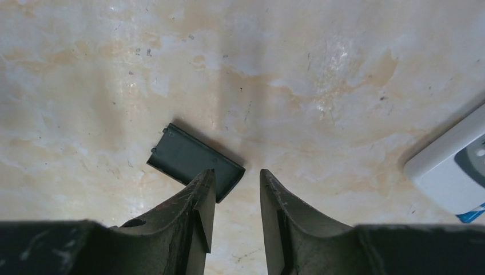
Left or right of the gripper: the white remote? Answer: Right.
